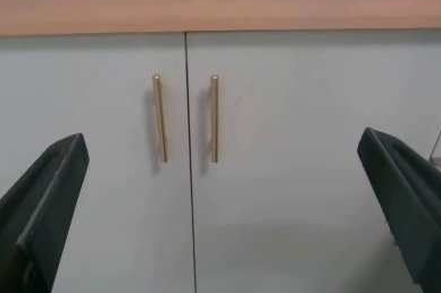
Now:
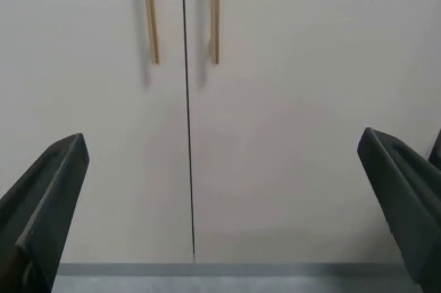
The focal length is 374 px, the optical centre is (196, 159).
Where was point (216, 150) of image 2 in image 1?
[216, 220]
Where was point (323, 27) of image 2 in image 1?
[306, 130]
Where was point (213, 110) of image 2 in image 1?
[213, 190]
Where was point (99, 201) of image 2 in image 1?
[113, 258]
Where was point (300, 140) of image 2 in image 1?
[289, 212]
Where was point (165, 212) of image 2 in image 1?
[171, 267]
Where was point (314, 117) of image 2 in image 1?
[300, 195]
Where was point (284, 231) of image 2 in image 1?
[276, 280]
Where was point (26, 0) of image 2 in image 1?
[54, 111]
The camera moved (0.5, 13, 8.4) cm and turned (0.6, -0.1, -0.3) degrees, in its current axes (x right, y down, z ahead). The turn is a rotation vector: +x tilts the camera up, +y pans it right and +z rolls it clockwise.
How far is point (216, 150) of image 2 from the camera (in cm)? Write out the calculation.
Match in image 1: (216, 220)
Lens distortion: small
Corrected for the turn = (216, 220) rotated by (-0.6, 0.1, 0.3) degrees = (216, 224)
Shift in y = 224 − 150 = 74 px
Pixels from centre = 224 − 159 = 65 px
Depth = (focal length × move down − pixels from centre × move ahead) ÷ shift = (374 × 13 − 65 × 8.4) ÷ 74 = (4862 − 546) ÷ 74 = 4316 ÷ 74 = 58.3 cm
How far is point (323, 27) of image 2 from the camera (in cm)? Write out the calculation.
Match in image 1: (306, 130)
Lens distortion: small
Corrected for the turn = (306, 130) rotated by (-0.6, 0.1, 0.3) degrees = (307, 135)
Shift in y = 135 − 27 = 108 px
Pixels from centre = 135 − 159 = -24 px
Depth = (focal length × move down − pixels from centre × move ahead) ÷ shift = (374 × 13 − (-24) × 8.4) ÷ 108 = (4862 − (-201.6)) ÷ 108 = 5063.6 ÷ 108 = 46.9 cm
